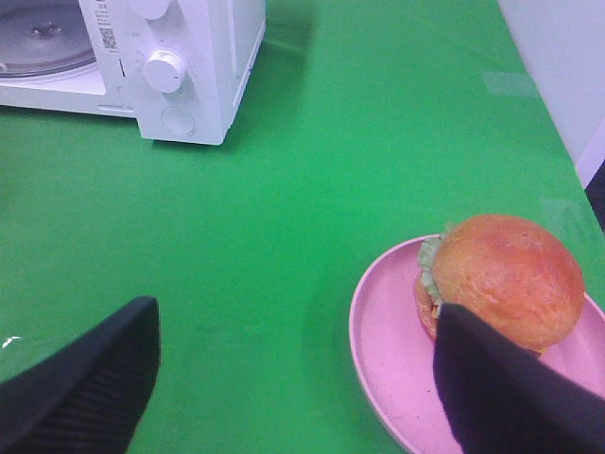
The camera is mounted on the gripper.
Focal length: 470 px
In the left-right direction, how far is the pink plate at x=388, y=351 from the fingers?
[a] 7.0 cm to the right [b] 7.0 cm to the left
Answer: a
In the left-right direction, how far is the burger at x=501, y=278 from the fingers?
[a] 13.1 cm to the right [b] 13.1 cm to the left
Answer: a
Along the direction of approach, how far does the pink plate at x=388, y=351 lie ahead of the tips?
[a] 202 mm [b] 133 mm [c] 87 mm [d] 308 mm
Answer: a
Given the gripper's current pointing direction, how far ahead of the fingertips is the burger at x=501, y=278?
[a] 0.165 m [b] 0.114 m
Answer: a
